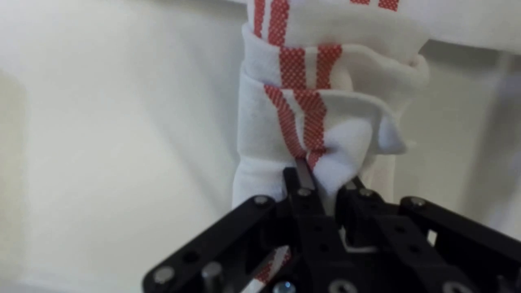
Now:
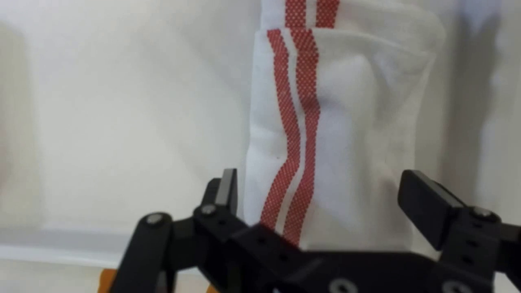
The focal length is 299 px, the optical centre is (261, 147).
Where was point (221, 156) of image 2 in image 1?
hidden
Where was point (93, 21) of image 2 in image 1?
[99, 90]
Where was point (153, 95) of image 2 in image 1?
[155, 175]
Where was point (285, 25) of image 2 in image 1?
moved
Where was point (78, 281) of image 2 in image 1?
out of view
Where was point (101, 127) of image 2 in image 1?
[94, 195]
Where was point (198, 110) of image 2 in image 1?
[201, 198]
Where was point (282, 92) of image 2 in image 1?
moved
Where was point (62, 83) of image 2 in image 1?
[55, 145]
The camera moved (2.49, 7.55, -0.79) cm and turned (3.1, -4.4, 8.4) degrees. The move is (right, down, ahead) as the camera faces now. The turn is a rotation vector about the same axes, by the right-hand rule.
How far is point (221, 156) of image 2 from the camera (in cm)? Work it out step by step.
Match in image 1: hidden, so can't triangulate
Depth by eye ≈ 21.4 cm
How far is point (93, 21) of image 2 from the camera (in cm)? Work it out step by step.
Match in image 1: (99, 90)
Lens distortion: small
Without the rotation = (99, 90) rotated by (-3.1, 4.4, -8.4) degrees = (123, 130)
Shift in y = 130 - 21 = 109 px
Pixels from centre = 130 - 147 = -17 px
Depth = (focal length * move down - pixels from centre * move ahead) / shift = (299 * 7.55 - (-17) * (-0.79)) / 109 = (2257.45 - 13.43) / 109 = 2244.02 / 109 = 20.6 cm
